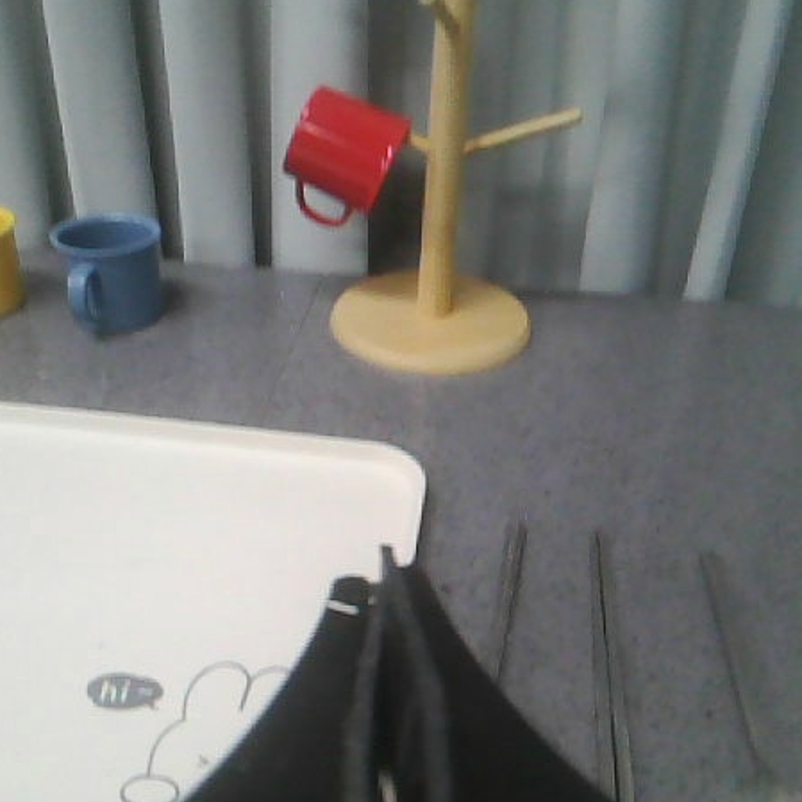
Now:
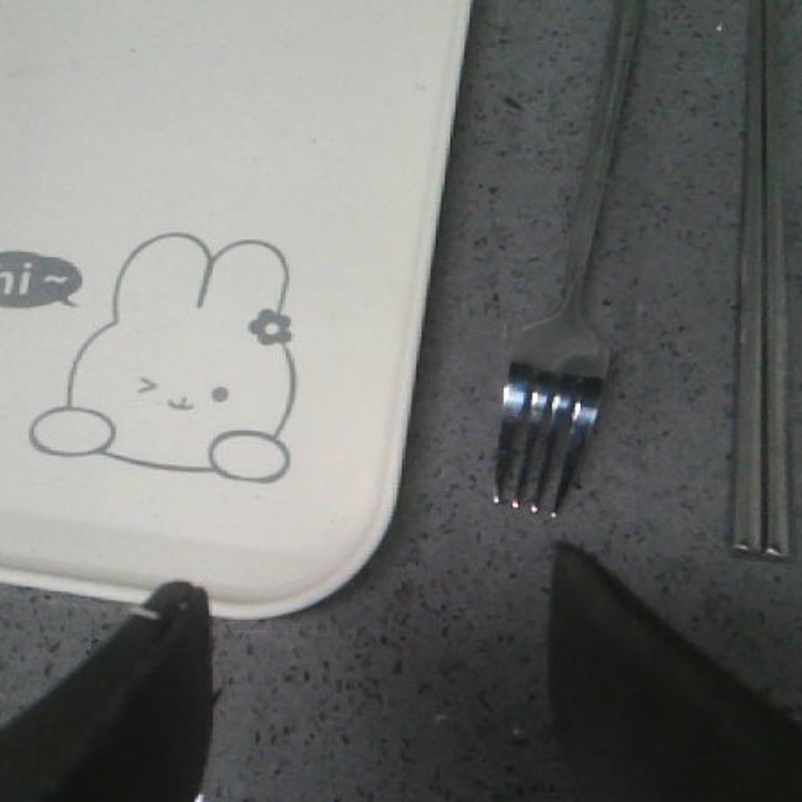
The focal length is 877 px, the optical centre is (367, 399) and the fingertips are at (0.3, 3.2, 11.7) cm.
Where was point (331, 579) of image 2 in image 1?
out of view
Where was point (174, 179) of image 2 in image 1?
[228, 628]
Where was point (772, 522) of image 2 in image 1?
out of view
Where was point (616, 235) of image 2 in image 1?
[515, 670]
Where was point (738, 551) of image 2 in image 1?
out of view
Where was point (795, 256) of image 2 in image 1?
[631, 686]
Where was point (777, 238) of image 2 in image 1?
[617, 674]
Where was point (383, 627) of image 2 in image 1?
out of view
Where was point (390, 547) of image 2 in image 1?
out of view
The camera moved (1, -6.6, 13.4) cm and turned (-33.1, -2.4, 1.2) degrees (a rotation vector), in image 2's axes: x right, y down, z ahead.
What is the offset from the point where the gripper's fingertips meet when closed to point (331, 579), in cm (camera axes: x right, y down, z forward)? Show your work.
Same point in image 1: out of view, so can't triangulate
Depth: about 20.3 cm
Right of the camera = (x - centre x) * depth / focal length = (331 - 367) * 20.3 / 877 = -0.8 cm
Down from the camera = (y - centre y) * depth / focal length = (579 - 399) * 20.3 / 877 = 4.2 cm
From the fingertips = (right, down, depth) - fingertips = (-0.8, 4.2, 20.3) - (0.3, 3.2, 11.7) = (-1.1, 1.0, 8.6) cm
Between the fingers? no
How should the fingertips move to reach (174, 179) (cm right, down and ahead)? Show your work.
Same point in image 1: (228, 628)
Lens distortion: small
Without the rotation = (228, 628) rotated by (33.1, 2.4, -1.2) degrees = (264, 109)
Shift in x = 264 - 174 = 90 px
Pixels from centre = 264 - 367 = -103 px
Depth = (focal length * move right - pixels from centre * move ahead) / shift = (877 * 1 - (-103) * 13.4) / 90 = (877 - (-1380.2)) / 90 = 2257.2 / 90 = 25.1 cm
Right of the camera = (x - centre x) * depth / focal length = (174 - 367) * 25.1 / 877 = -5.5 cm
Down from the camera = (y - centre y) * depth / focal length = (179 - 399) * 25.1 / 877 = -6.3 cm
From the fingertips = (right, down, depth) - fingertips = (-5.5, -6.3, 25.1) - (0.3, 3.2, 11.7) = (-5.8, -9.5, 13.4) cm
Between the fingers? no
